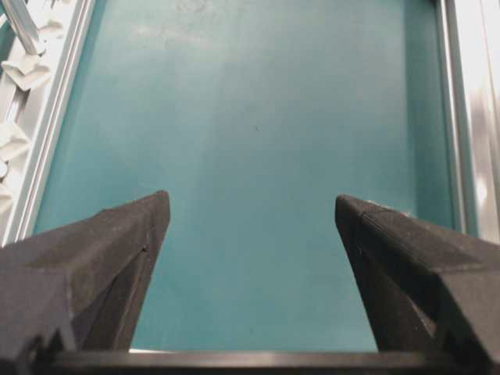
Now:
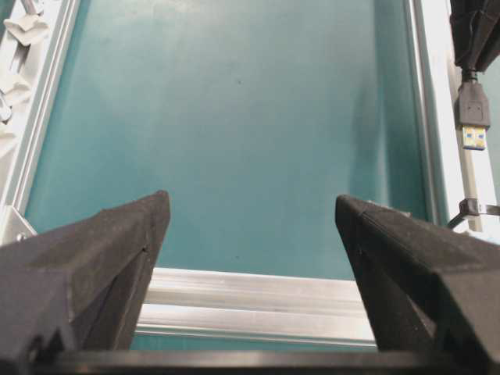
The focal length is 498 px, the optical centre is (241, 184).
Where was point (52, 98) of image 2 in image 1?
[54, 146]
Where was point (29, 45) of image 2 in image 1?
[28, 90]
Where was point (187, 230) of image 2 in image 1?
[197, 299]
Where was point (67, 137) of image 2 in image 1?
[69, 190]
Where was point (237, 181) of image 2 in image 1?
[252, 243]
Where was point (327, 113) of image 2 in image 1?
[353, 165]
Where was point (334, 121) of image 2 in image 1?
[360, 174]
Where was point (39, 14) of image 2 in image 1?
[40, 54]
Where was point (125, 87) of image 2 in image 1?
[133, 132]
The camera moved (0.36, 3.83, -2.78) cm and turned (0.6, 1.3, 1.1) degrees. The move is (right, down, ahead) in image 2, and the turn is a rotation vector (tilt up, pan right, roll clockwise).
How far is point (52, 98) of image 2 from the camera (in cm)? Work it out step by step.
Match in image 1: (54, 146)
Lens distortion: small
Corrected for the turn = (54, 146) rotated by (-0.6, -1.3, -1.1) degrees = (40, 155)
Parallax in y = 155 - 98 = 57 px
Pixels from centre = 155 - 184 = -29 px
Depth = (focal length × move down - pixels from centre × move ahead) / parallax = (498 × 3.83 - (-29) × (-2.78)) / 57 = (1907.34 - 80.62) / 57 = 1826.72 / 57 = 32.0 cm
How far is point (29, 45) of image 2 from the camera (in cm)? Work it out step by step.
Match in image 1: (28, 90)
Lens distortion: small
Corrected for the turn = (28, 90) rotated by (-0.6, -1.3, -1.1) degrees = (13, 99)
Parallax in y = 99 - 45 = 54 px
Pixels from centre = 99 - 184 = -85 px
Depth = (focal length × move down - pixels from centre × move ahead) / parallax = (498 × 3.83 - (-85) × (-2.78)) / 54 = (1907.34 - 236.3) / 54 = 1671.04 / 54 = 30.9 cm
